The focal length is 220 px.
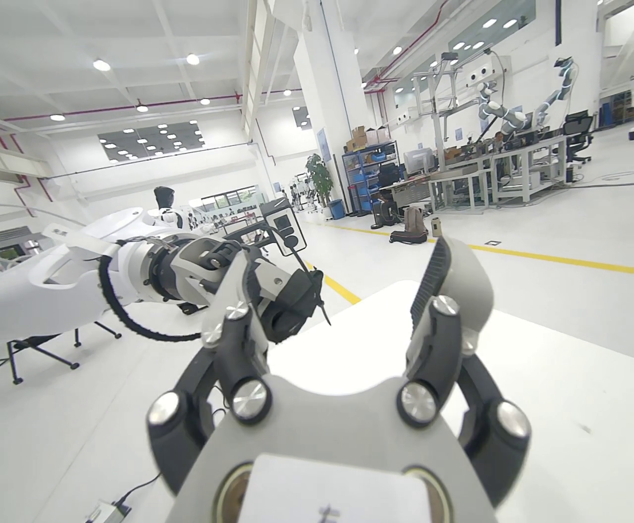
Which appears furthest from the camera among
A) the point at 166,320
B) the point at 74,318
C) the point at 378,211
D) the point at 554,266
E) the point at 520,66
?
the point at 520,66

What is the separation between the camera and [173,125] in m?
6.42

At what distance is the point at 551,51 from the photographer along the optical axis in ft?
14.78

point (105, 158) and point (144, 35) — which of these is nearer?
point (144, 35)

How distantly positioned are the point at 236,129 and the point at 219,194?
228.7 cm

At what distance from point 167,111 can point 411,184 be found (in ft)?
23.40

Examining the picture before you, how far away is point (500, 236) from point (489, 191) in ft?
4.99

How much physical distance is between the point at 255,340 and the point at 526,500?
40.1 cm

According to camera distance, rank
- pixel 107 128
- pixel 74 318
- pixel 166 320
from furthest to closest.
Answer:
pixel 107 128
pixel 166 320
pixel 74 318

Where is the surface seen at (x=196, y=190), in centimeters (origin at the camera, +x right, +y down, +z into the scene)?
(-426.3, -165.9, 670.2)

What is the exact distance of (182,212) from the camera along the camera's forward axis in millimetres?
2572

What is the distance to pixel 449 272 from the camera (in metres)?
0.08

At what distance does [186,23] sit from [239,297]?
691.7 cm

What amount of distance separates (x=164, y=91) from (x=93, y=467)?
787.3cm

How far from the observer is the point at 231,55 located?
18.677 ft

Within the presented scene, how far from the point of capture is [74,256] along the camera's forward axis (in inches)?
8.08

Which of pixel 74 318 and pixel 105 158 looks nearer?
pixel 74 318

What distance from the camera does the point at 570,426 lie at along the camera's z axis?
303 mm

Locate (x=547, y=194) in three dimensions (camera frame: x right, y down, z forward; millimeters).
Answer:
(3179, -753, 3325)

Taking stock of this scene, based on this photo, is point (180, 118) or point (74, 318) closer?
point (74, 318)

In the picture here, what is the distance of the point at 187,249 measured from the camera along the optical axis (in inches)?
6.91

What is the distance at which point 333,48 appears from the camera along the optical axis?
4.44 meters

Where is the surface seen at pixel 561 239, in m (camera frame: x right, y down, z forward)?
(2.131, -0.046, 2.083)
